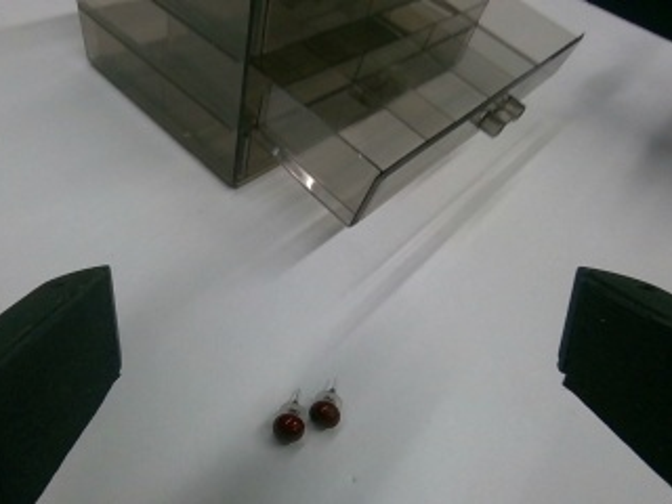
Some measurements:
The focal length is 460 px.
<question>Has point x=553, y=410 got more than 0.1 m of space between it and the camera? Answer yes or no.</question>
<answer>yes</answer>
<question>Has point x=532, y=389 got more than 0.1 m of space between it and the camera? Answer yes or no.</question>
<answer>yes</answer>
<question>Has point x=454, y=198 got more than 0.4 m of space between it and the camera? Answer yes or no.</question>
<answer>no</answer>
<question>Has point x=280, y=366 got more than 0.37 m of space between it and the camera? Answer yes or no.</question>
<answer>no</answer>
